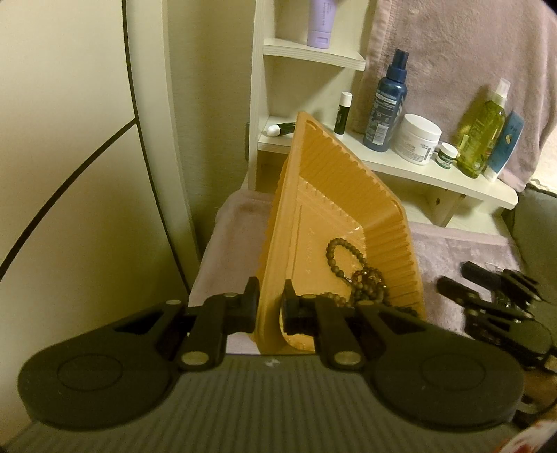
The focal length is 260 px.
What's the camera's distance to the orange ribbed tray seen at <334, 195>?
A: 64.4 cm
B: 9.6 cm
C: 18.1 cm
D: 34.2 cm
D

Estimate how far from the lens the small green-lidded jar seen at <446, 155> is.
A: 16.6 cm
B: 33.1 cm
C: 131.7 cm
D: 66.0 cm
B

Between the white jar seen at <418, 139> and the yellow-green bottle seen at <482, 139>, what's the distance?
A: 12.6 cm
B: 3.7 cm
C: 6.8 cm
A

Would you say the yellow-green bottle seen at <482, 139> lies more than 20 cm from where the camera is?
A: Yes
B: No
A

